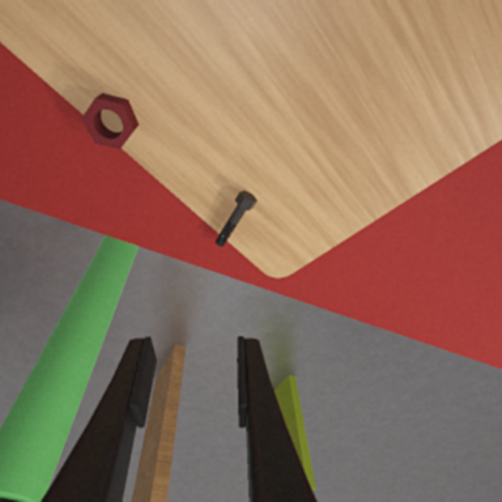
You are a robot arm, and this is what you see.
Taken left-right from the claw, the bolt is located 1.8 cm right.
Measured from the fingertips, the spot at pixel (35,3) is 14.0 cm away.
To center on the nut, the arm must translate left.
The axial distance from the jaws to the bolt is 8.2 cm.
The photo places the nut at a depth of 14.4 cm.
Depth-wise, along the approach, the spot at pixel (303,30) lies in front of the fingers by 9.6 cm.
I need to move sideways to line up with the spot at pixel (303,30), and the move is 4.0 cm right.
